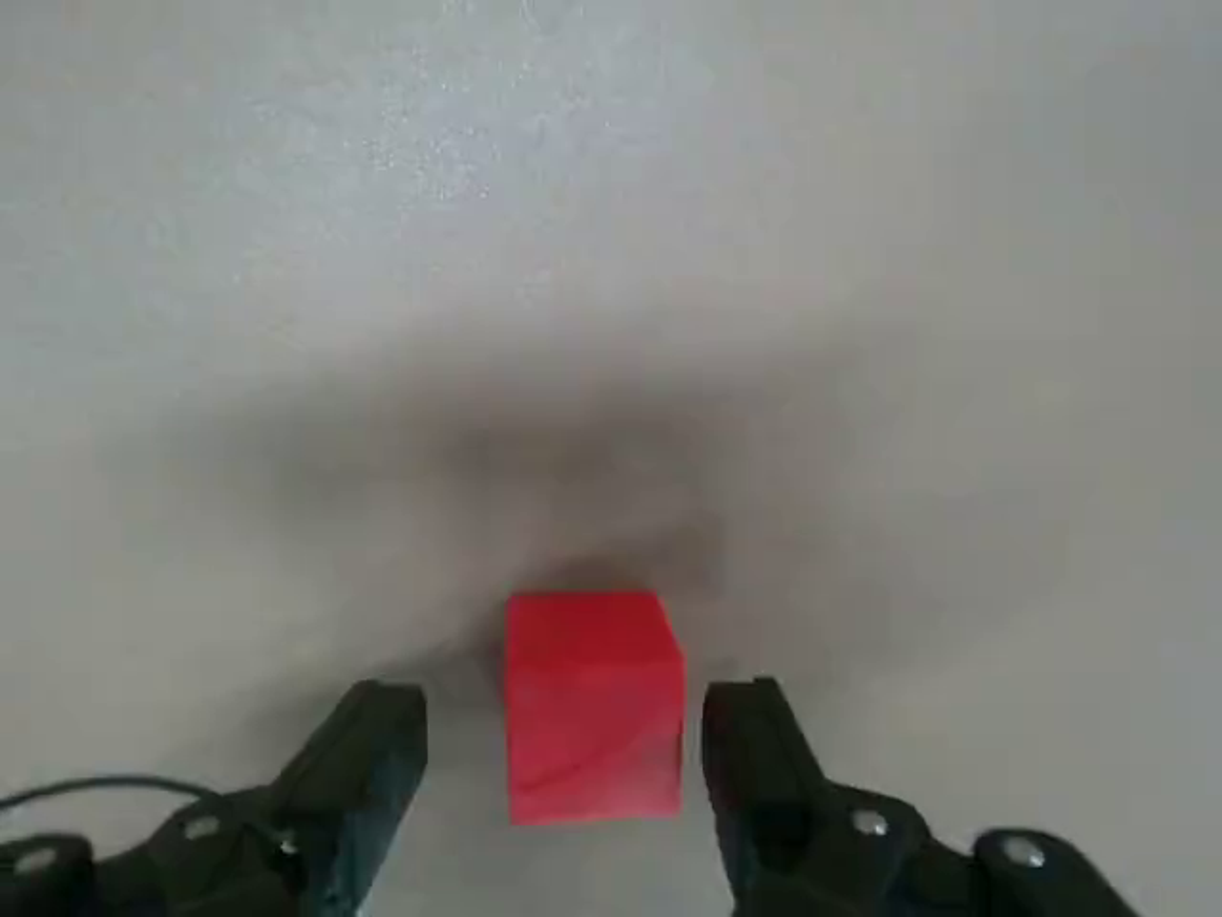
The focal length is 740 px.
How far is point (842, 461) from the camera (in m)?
0.17
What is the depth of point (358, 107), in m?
0.14
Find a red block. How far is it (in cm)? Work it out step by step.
Location: (592, 658)
Opposite edges: (594, 593), (594, 818)
Apparent size = 818 − 593 = 225 px
True size ≈ 4.6 cm
Depth = focal length × true size ÷ apparent size = 740 × 4.6 ÷ 225 = 15.1 cm
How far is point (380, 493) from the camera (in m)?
0.16
